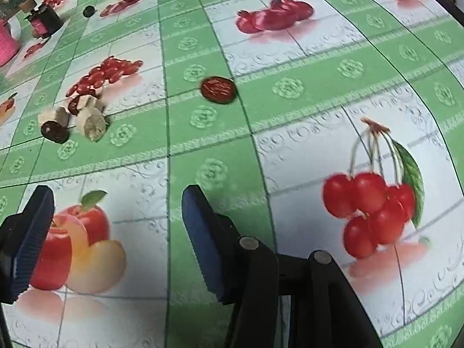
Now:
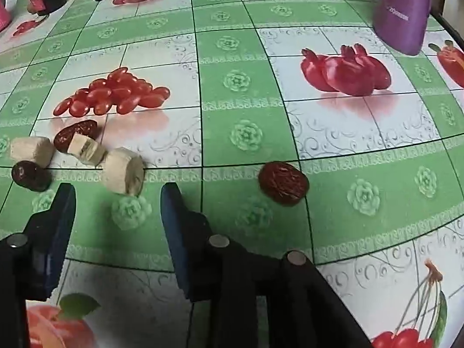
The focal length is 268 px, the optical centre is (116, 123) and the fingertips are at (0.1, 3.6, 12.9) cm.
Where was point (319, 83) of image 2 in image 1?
[249, 29]
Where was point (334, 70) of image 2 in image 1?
[262, 18]
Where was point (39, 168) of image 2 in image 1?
[60, 126]
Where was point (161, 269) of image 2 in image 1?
[145, 159]
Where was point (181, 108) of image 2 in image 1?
[150, 69]
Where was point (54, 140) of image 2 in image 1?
[68, 108]
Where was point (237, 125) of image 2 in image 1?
[187, 68]
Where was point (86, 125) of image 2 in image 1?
[88, 92]
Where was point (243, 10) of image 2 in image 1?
out of view
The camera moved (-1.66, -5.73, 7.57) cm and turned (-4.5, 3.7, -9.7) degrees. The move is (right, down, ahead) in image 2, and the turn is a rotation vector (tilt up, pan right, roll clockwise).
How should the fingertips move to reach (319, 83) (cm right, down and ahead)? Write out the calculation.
Same point in image 1: (249, 29)
Lens distortion: too large to triangulate
Estimated depth ≈ 14.9 cm
Right of the camera ≈ 14.5 cm
Down from the camera ≈ -2.9 cm
From the fingertips = (right, down, depth) − fingertips = (14.5, -2.9, 14.9) − (0.1, 3.6, 12.9) = (14.4, -6.5, 2.0) cm
Between the fingers? no
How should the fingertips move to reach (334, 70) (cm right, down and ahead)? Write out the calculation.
Same point in image 1: (262, 18)
Lens distortion: too large to triangulate
Estimated depth ≈ 15.0 cm
Right of the camera ≈ 16.6 cm
Down from the camera ≈ -4.1 cm
From the fingertips = (right, down, depth) − fingertips = (16.6, -4.1, 15.0) − (0.1, 3.6, 12.9) = (16.5, -7.7, 2.1) cm
Between the fingers? no
